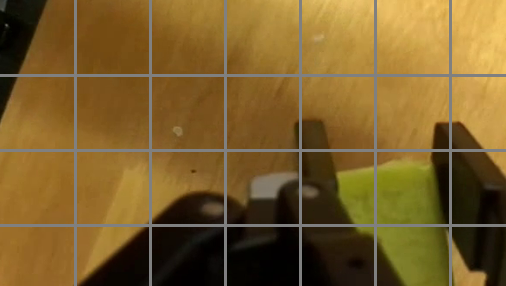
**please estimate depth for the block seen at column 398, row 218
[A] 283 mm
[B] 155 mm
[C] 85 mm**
[B]

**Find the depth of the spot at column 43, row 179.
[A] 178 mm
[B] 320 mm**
[B]

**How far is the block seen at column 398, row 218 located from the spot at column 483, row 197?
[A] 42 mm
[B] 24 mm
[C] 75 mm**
[B]

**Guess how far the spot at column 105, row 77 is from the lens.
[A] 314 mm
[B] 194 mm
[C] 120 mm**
[A]

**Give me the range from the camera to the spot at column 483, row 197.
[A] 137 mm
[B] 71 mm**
[A]

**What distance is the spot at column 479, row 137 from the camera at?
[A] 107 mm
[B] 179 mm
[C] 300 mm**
[C]

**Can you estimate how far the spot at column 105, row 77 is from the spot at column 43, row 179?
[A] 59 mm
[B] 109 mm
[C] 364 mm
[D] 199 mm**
[A]

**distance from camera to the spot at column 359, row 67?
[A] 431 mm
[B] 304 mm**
[B]

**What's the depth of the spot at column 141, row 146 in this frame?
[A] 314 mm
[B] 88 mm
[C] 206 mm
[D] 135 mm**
[A]

